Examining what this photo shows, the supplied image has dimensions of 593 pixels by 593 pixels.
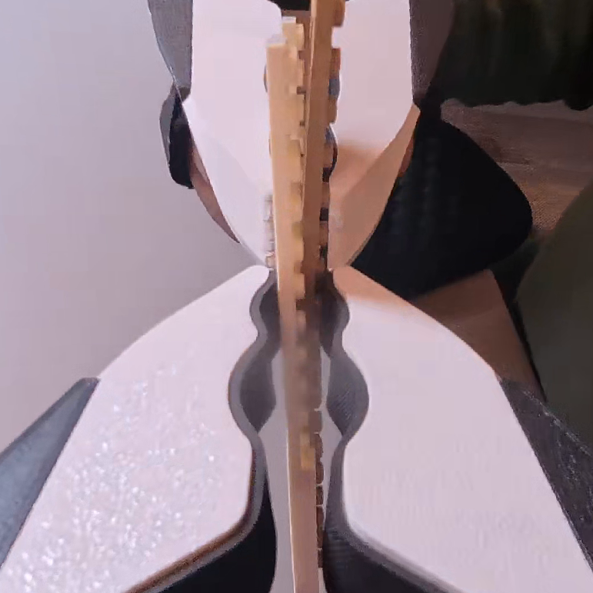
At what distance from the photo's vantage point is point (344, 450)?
0.269 feet

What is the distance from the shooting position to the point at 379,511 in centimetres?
7.3

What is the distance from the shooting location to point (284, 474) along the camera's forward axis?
26.5cm

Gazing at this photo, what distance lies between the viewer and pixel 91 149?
0.370m

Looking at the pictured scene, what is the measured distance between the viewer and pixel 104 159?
368mm

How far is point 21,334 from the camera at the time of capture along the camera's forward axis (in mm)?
284

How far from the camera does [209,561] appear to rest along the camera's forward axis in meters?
0.067

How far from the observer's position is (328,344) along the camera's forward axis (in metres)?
0.122

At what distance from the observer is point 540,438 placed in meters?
0.084
